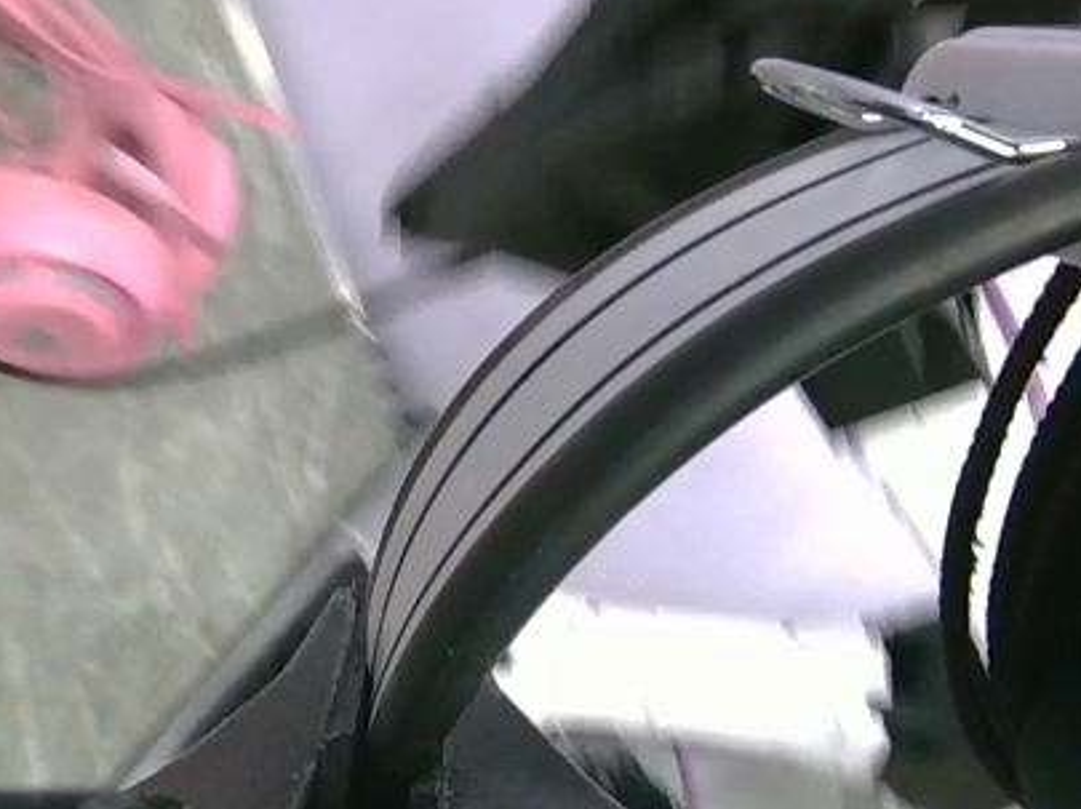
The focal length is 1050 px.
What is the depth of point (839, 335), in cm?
7.9
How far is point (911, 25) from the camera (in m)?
0.230
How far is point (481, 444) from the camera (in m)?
0.094
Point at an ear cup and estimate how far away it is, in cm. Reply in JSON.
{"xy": [44, 273], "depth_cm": 40.9}
